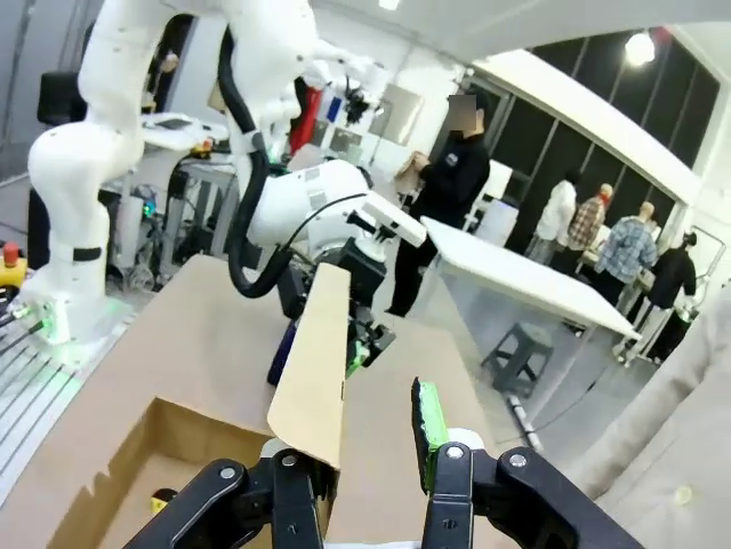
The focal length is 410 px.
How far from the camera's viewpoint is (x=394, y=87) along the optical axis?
5.44 m

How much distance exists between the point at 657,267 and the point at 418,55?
13.723 ft

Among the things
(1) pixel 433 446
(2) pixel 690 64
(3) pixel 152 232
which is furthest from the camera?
(2) pixel 690 64

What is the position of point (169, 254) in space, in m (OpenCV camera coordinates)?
(-1.086, -0.172, 2.120)

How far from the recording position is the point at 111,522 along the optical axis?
29.3cm

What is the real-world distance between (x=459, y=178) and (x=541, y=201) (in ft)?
15.09

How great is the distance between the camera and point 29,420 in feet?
1.49

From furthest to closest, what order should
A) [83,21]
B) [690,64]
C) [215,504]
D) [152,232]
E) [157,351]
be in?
1. [690,64]
2. [83,21]
3. [152,232]
4. [157,351]
5. [215,504]

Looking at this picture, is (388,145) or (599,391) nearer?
(599,391)

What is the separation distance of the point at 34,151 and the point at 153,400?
398mm

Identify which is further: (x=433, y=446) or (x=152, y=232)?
(x=152, y=232)

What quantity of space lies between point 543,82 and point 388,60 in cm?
228.5

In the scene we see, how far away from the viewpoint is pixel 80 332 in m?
0.62

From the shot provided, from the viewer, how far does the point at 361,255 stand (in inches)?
16.90

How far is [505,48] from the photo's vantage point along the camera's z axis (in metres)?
3.87

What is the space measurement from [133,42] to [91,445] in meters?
0.52

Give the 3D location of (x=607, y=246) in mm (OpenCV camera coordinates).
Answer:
(2472, -402, 3752)

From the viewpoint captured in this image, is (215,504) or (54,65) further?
(54,65)

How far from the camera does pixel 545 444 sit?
6.930 ft

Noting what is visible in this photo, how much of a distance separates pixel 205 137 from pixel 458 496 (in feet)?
8.47

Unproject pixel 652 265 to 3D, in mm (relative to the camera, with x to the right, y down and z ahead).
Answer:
(2878, -198, 3469)

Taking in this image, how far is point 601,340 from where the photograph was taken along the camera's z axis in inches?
169.64

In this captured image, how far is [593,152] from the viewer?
5648 millimetres
